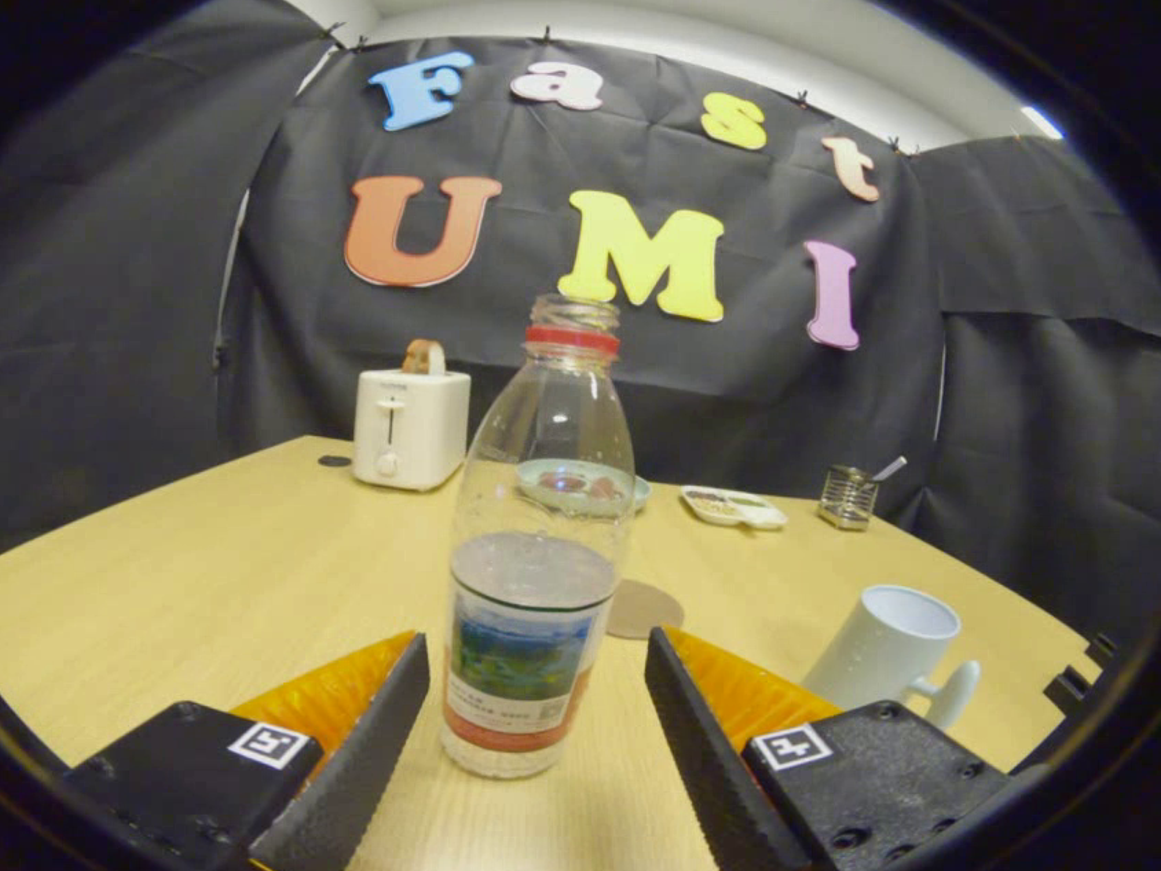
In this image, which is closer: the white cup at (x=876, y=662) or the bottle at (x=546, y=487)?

The bottle is nearer the lens.

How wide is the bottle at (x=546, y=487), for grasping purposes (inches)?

I'd put it at 2.2 inches.

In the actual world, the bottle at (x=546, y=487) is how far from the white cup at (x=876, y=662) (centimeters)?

Somewhere around 20.6 centimeters.

